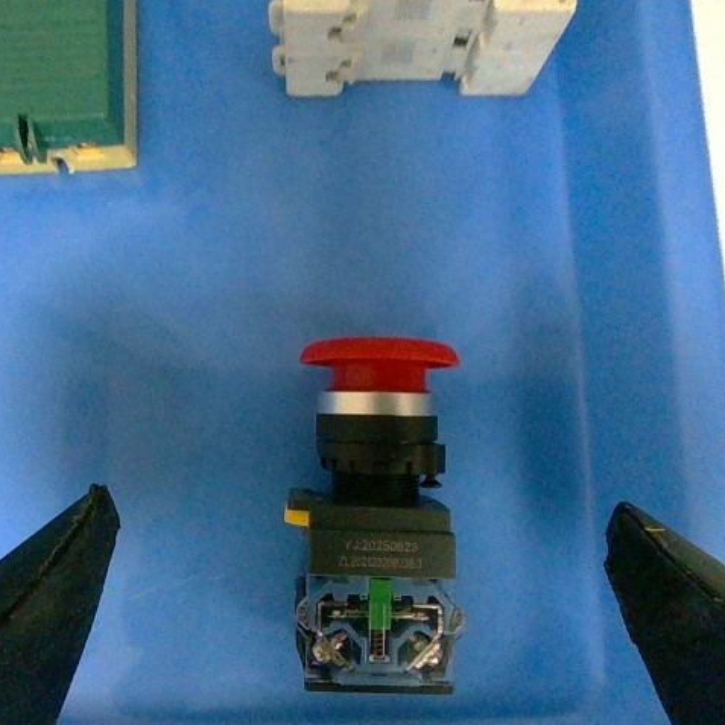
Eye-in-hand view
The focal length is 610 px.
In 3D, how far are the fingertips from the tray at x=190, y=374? 8.1cm
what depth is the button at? 12.8cm
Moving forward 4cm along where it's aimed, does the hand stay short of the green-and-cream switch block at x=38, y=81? yes
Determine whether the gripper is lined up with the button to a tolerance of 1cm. no
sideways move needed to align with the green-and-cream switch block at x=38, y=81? left: 7.4cm
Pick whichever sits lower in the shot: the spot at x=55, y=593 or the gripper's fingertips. the spot at x=55, y=593
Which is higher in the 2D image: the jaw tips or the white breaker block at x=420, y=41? the white breaker block at x=420, y=41
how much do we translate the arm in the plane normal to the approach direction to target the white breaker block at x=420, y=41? right: 2.4cm; up: 6.5cm
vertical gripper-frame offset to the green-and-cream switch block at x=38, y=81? up: 5.6cm
